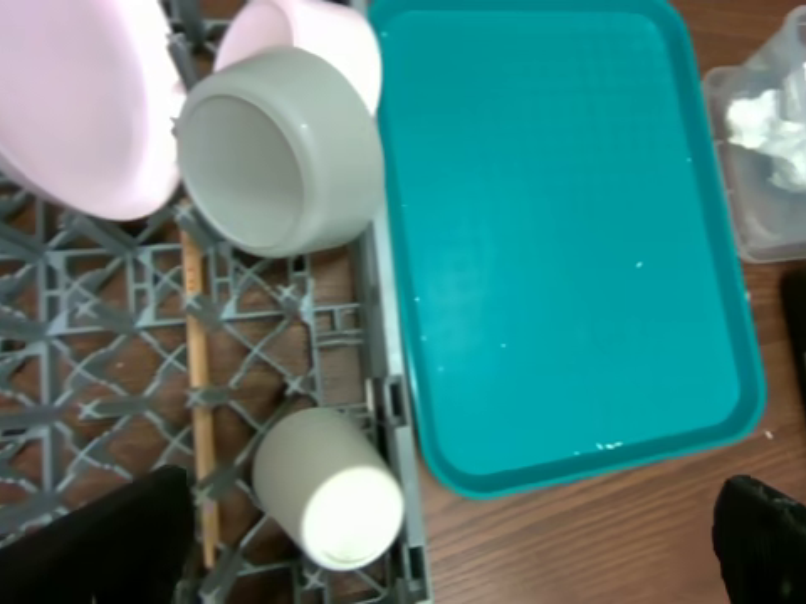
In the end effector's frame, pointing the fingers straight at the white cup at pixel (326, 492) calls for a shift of 6.6 centimetres to the left and 13.7 centimetres down.
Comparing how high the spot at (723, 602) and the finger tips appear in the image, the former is lower.
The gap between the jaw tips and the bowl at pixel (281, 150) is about 22.1 centimetres.
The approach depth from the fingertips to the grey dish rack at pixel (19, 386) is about 21.2 centimetres.
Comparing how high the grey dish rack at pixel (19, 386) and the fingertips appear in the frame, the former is higher.
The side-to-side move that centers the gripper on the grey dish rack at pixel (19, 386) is 27.7 centimetres to the left.
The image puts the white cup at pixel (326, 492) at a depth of 27.8 centimetres.
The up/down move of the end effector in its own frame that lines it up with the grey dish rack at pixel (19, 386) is 12.6 centimetres down.
